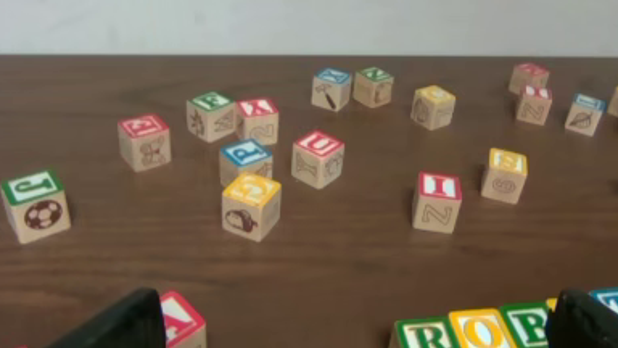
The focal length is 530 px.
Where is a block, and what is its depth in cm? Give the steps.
Position in the image: (32, 194)
Edge pixels: (26, 175), (46, 235)
Apparent size = sqrt((46 - 26)^2 + (235 - 175)^2) = 63 px
True size: about 4.0 cm
Depth = focal length * true size / apparent size = 530 * 4.0 / 63 = 33.7 cm
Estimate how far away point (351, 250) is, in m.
0.355
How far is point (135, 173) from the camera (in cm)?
39.9
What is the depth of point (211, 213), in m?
0.371
